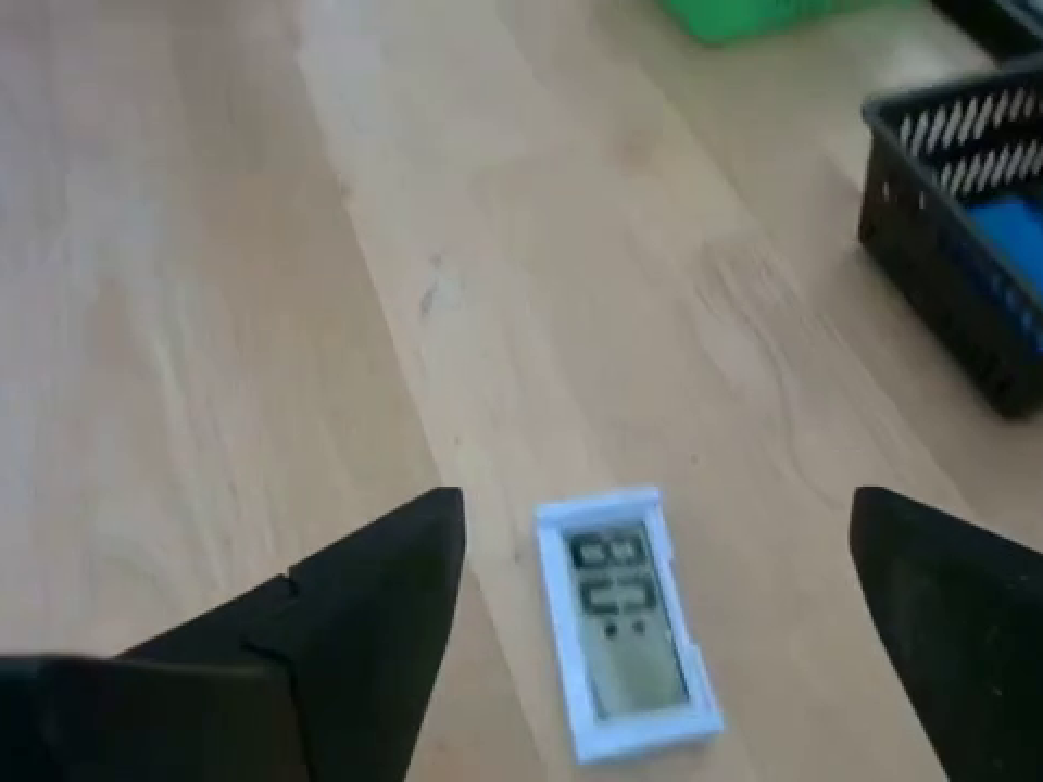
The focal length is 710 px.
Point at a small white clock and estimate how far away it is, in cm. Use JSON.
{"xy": [624, 626], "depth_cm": 17.5}
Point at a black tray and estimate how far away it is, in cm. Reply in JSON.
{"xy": [976, 150], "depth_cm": 25.1}
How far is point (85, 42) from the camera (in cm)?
30.3
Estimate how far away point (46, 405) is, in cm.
21.2
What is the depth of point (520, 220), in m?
0.26
